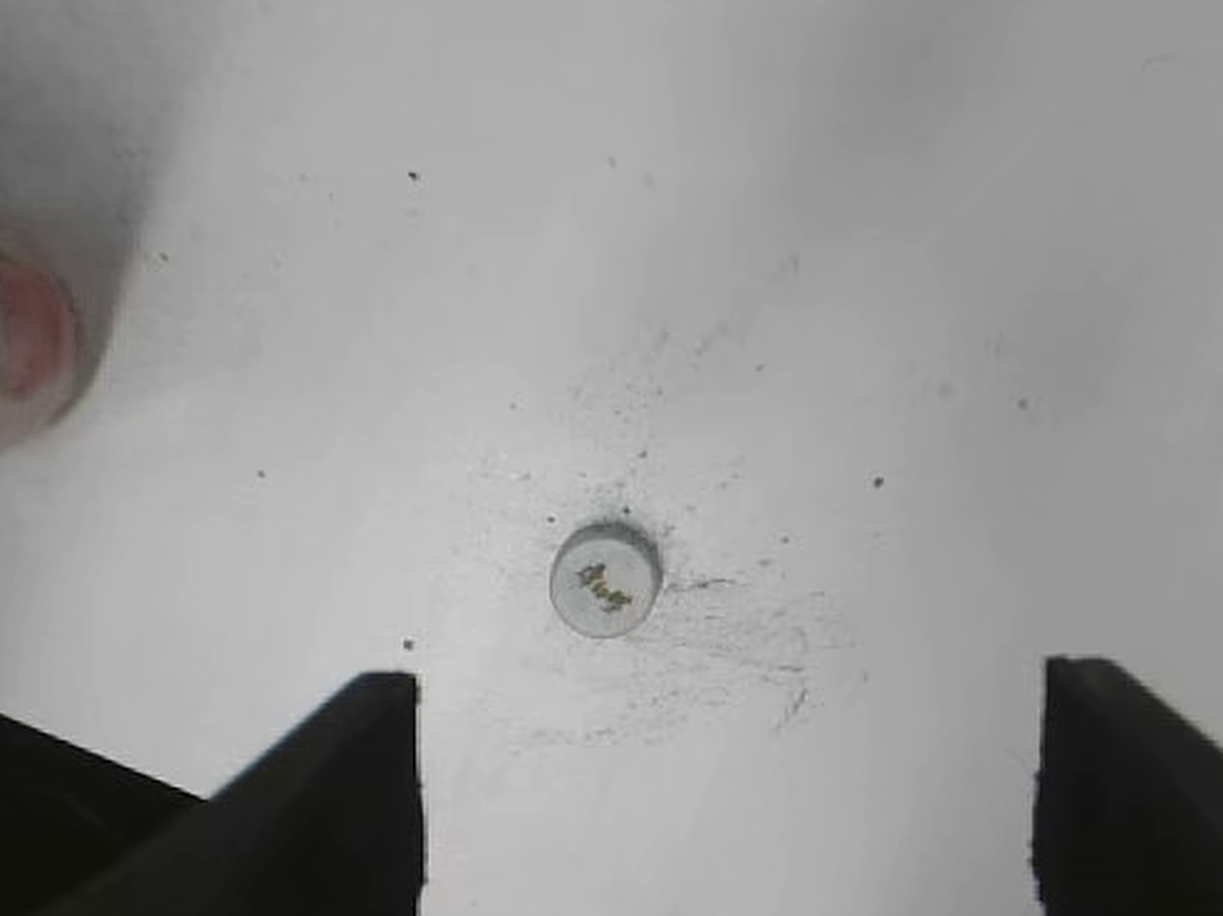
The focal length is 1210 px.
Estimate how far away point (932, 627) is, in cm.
34.6
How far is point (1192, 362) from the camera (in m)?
0.333
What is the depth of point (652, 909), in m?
0.360
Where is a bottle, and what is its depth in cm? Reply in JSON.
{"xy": [16, 328], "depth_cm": 28.1}
